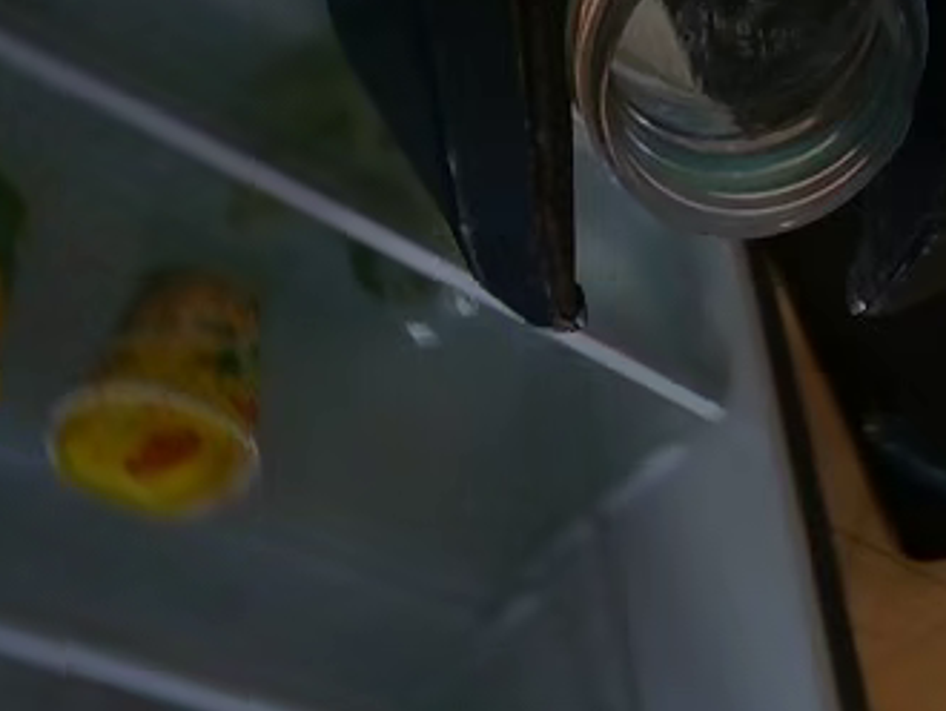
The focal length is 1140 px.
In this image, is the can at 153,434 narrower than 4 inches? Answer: Yes
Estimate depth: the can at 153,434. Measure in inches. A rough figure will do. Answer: 21 inches
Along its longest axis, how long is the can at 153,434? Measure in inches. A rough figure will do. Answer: 5 inches
